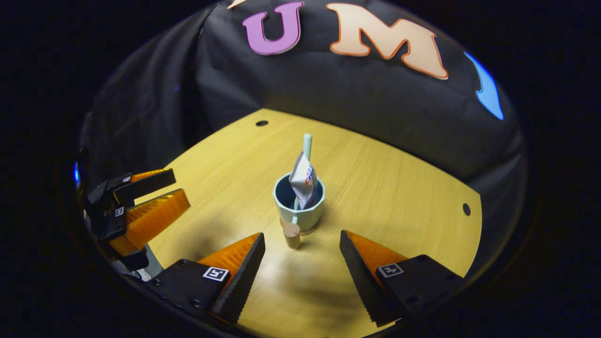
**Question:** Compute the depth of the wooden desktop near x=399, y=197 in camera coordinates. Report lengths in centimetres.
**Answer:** 32.2 cm.

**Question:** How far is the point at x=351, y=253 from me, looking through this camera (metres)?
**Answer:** 0.109 m.

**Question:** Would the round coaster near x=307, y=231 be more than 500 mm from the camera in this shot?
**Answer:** No.

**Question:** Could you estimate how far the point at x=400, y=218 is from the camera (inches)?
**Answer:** 11.1 in.

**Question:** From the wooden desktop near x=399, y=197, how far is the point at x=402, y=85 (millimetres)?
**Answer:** 364 mm.

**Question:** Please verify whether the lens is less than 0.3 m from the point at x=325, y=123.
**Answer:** No.

